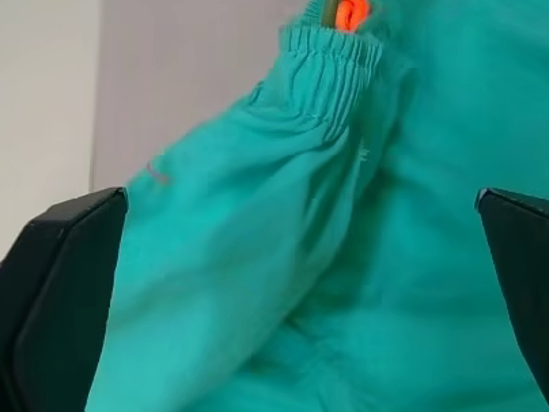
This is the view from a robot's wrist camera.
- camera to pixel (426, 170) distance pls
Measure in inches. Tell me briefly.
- About 9.7 inches.
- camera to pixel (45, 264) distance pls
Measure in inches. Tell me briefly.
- About 2.7 inches.
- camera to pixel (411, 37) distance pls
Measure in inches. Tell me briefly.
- About 11.0 inches.
